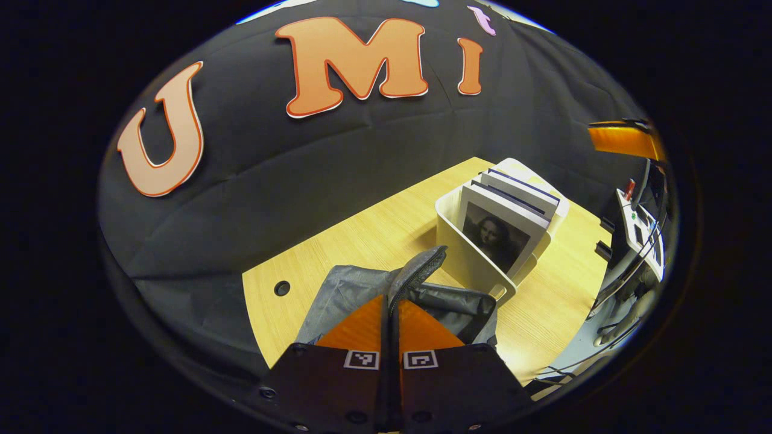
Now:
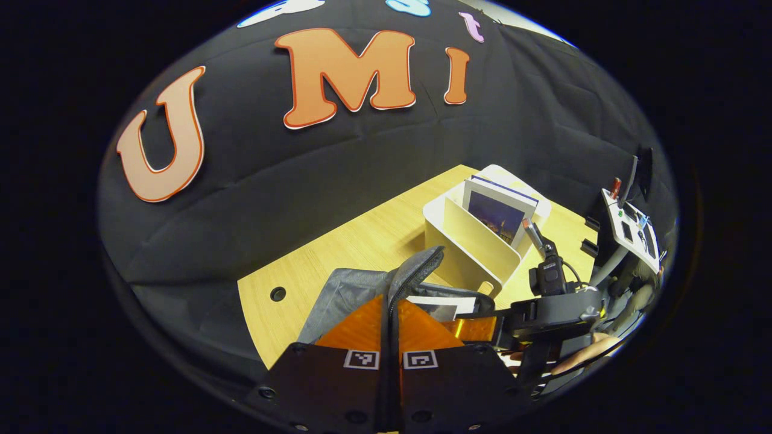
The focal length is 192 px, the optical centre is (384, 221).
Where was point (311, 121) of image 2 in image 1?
[316, 109]
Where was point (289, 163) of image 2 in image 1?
[293, 154]
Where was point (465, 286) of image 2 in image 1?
[473, 285]
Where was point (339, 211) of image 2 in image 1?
[347, 204]
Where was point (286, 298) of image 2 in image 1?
[290, 292]
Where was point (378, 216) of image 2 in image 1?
[388, 209]
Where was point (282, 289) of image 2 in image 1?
[286, 283]
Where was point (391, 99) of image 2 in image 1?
[402, 87]
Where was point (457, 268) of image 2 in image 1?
[466, 266]
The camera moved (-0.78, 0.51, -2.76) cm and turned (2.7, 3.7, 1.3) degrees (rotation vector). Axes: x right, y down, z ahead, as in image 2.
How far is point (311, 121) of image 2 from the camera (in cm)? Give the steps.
Same point in image 1: (316, 109)
Lens distortion: too large to triangulate
Depth: about 35.3 cm
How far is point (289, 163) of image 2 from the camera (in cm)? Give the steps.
Same point in image 1: (293, 154)
Lens distortion: too large to triangulate
Depth: about 39.4 cm
